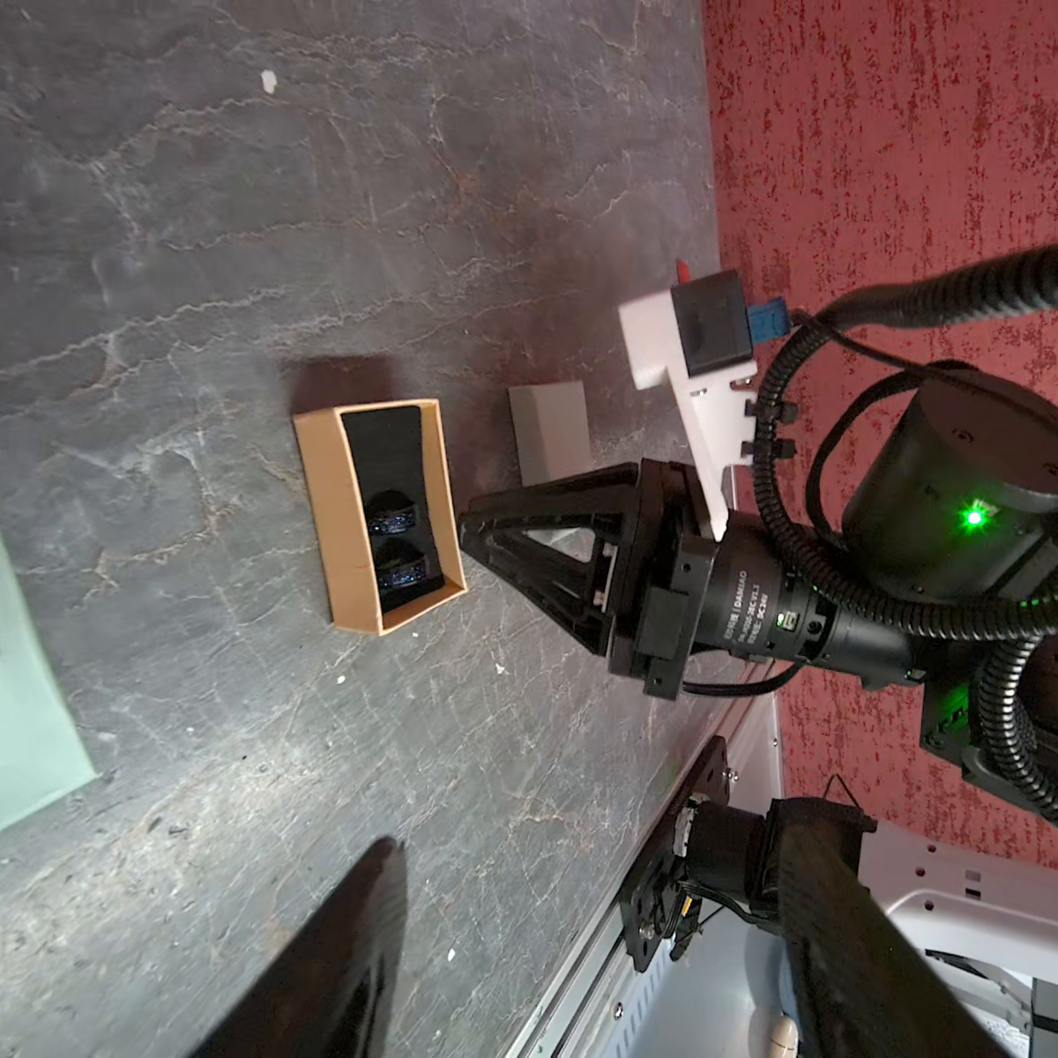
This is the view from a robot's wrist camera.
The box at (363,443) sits 9 inches from the camera.
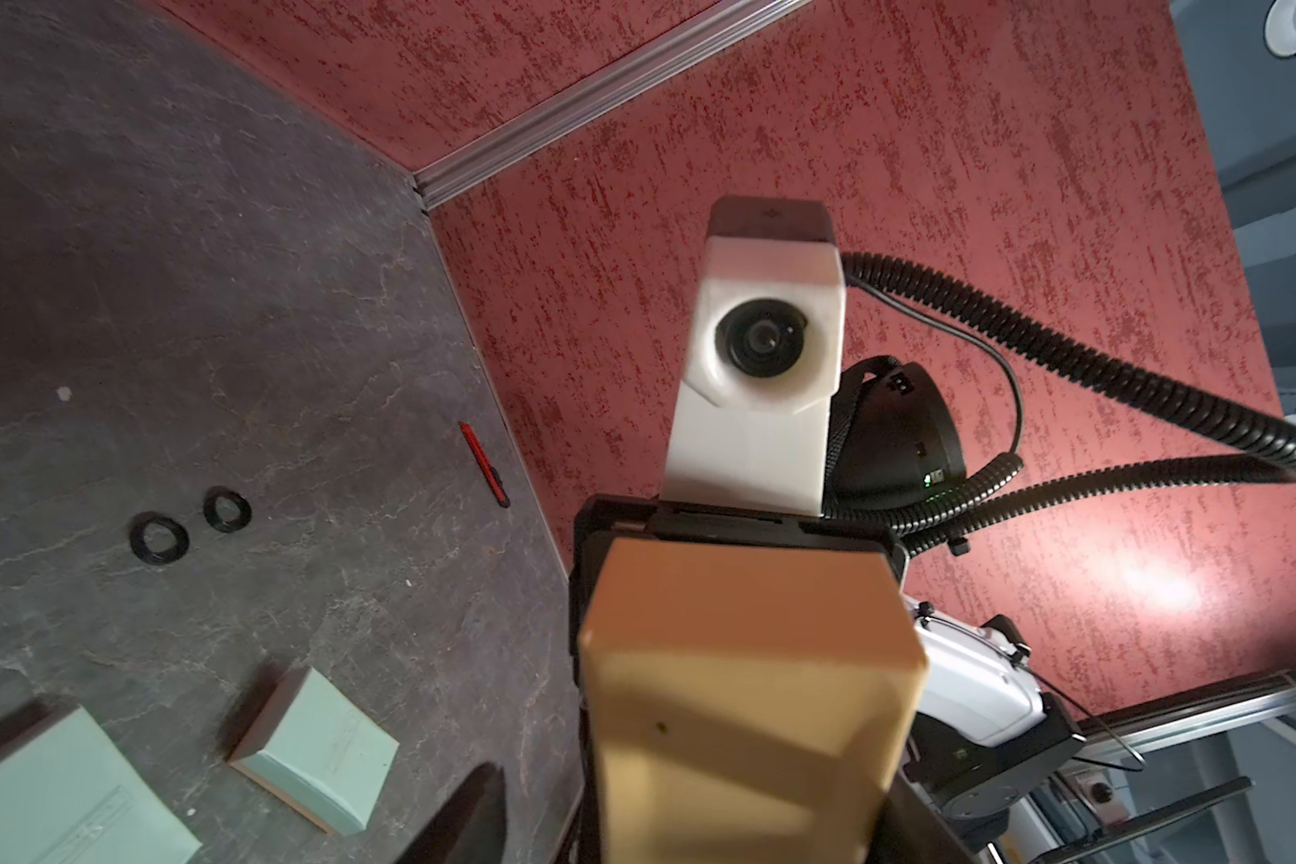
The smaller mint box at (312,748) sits 12 inches from the camera.
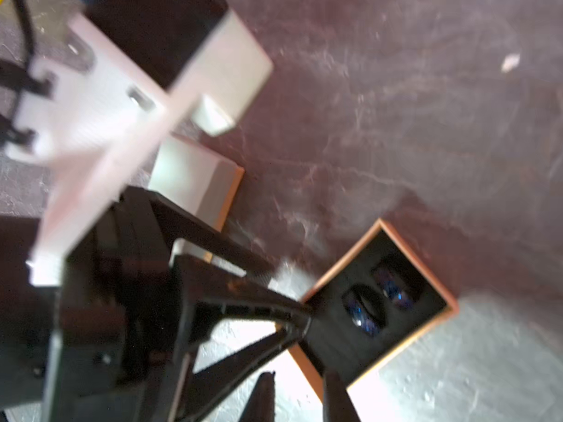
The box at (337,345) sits 6 inches from the camera.
